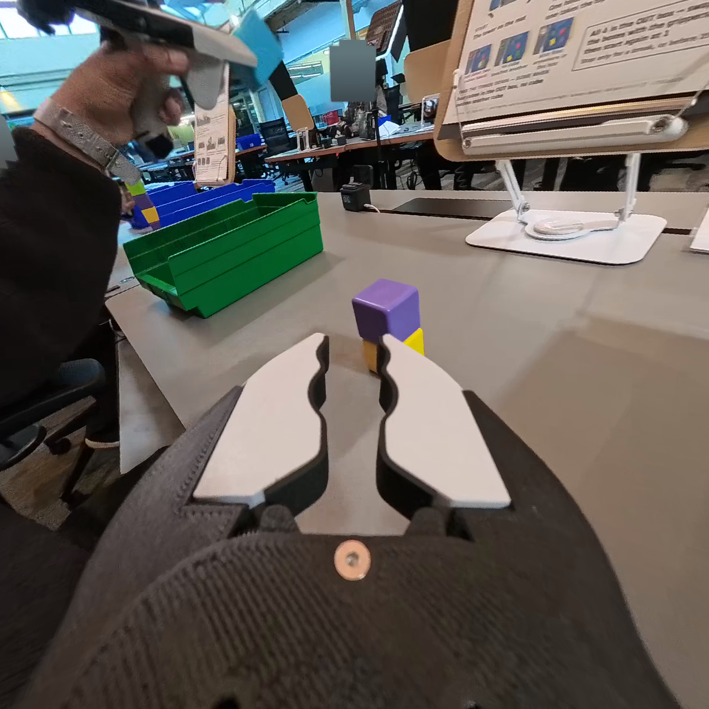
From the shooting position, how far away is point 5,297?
0.245 meters

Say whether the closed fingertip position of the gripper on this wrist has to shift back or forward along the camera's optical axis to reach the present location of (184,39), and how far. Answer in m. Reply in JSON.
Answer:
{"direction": "forward", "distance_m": 0.114}

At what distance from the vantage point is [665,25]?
0.256m

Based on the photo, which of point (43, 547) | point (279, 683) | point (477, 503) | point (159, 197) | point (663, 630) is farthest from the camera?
point (159, 197)

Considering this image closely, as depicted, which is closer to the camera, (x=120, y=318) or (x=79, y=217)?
(x=79, y=217)

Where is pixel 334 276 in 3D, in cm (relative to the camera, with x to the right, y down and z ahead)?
(-3.3, -12.9, 48.9)

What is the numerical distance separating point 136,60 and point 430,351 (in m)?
0.378

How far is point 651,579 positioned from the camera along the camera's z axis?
147mm

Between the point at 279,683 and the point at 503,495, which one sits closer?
the point at 279,683

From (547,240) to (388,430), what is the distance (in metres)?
0.483

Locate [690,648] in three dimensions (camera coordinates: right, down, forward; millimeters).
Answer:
(145, 127, 129)

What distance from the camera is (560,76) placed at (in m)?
0.312

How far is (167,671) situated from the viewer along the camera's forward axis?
3.9 centimetres

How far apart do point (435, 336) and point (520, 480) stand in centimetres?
26.5

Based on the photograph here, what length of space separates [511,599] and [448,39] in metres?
2.336

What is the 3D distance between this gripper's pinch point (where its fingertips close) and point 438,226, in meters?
0.518

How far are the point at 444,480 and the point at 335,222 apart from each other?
0.742 meters

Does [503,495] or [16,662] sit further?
[16,662]

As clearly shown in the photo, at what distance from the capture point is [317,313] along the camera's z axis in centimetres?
40.9

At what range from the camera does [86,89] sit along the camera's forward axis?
0.869ft

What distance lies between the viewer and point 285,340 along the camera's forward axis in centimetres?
37.4

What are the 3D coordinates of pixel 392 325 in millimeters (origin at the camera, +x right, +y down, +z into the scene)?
(30, -24, 239)

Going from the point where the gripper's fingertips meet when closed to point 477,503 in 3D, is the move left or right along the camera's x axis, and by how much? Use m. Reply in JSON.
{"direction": "right", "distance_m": 0.027}

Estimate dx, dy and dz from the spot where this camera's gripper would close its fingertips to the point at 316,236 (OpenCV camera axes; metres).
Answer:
(-0.071, -0.215, 0.414)

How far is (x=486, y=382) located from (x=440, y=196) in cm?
61.8

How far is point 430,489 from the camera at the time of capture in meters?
0.066

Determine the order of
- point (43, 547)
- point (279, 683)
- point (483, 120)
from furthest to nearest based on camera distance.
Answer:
point (483, 120)
point (43, 547)
point (279, 683)
